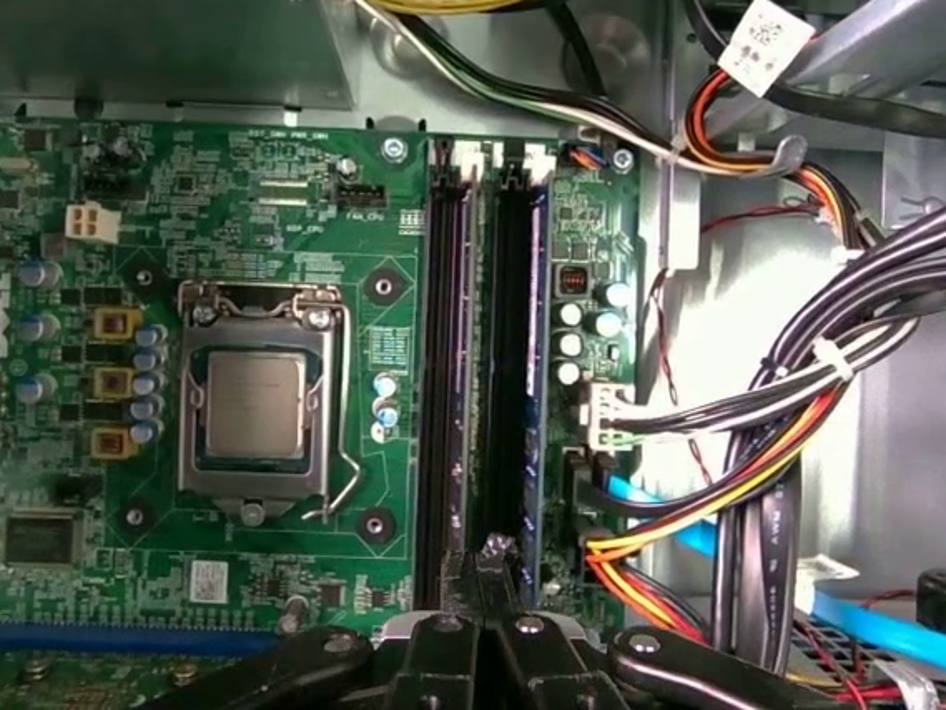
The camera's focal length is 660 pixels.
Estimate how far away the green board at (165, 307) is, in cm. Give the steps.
True size ≈ 15.8 cm
Endpoints: (165, 123), (165, 626)
Size in pixels = 626 - 123 = 503 px
Distance from the camera = focal length * true size / size in pixels = 660 * 15.8 / 503 = 20.7 cm
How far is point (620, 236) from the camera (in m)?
0.209
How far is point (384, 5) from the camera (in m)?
0.193
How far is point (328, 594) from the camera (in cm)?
20.5
